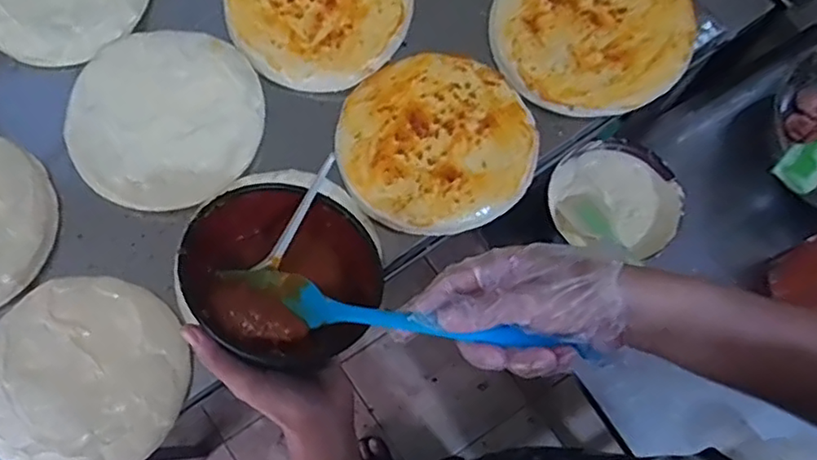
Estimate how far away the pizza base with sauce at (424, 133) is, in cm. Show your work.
Opposite edges: (334, 143), (538, 143)
True size ≈ 20.7 cm
Size in the image = 538 − 334 = 204 px
Focal length ≈ 610 px
Distance = focal length × true size / size in the image = 610 × 20.7 / 204 = 61.9 cm
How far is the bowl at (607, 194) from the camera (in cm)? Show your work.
Opposite edges: (547, 201), (684, 201)
True size ≈ 17.6 cm
Size in the image = 684 − 547 = 137 px
Distance = focal length × true size / size in the image = 610 × 17.6 / 137 = 78.4 cm
